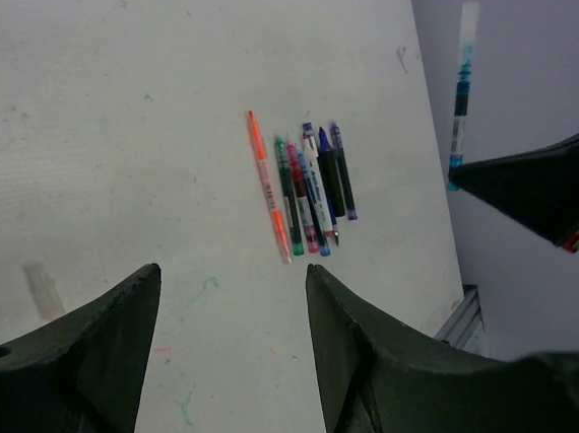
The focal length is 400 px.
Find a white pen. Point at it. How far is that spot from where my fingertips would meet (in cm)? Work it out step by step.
Where the fingertips would meet: at (238, 268), depth ≈ 14.8 cm
White pen: at (311, 154), depth ≈ 41.3 cm
Ahead = object depth - fingertip depth = 41.3 - 14.8 = 26.5 cm
Right of the fingertips ≈ 6.1 cm
Down from the fingertips ≈ -7.5 cm
Straight-line distance = sqrt(ahead^2 + right^2 + down^2) = sqrt(26.5^2 + 6.1^2 + (-7.5)^2) = 28.2 cm
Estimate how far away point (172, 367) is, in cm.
27.7
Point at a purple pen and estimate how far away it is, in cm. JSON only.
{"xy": [336, 136], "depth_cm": 45.9}
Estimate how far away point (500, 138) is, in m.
0.684
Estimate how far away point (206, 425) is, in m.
0.293
